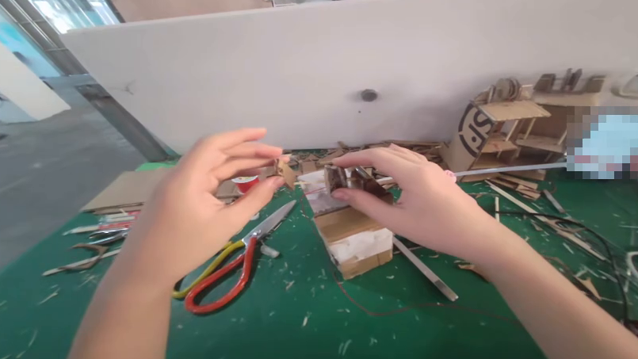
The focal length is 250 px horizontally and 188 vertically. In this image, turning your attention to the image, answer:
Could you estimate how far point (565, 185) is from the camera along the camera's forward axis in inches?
16.93

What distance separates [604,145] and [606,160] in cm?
3.8

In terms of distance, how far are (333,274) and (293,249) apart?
0.275ft

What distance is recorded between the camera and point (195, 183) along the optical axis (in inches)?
6.33

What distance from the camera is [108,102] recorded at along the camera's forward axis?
22.63 inches

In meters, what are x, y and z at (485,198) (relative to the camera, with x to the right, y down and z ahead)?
(0.308, 0.046, 0.440)

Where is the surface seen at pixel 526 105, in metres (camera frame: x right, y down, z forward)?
(0.321, -0.151, 0.338)

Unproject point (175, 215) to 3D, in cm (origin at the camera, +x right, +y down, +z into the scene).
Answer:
(-8.3, 2.6, 16.1)

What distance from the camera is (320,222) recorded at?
0.765 feet

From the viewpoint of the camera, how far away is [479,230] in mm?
163

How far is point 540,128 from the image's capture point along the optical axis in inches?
16.78

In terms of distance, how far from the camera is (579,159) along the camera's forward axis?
43.2cm

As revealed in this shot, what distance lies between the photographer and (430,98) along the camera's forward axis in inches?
18.02

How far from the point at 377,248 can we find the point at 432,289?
108 mm

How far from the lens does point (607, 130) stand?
1.395 feet

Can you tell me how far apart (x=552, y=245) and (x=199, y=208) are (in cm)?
46.9

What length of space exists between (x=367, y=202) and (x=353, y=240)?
113mm
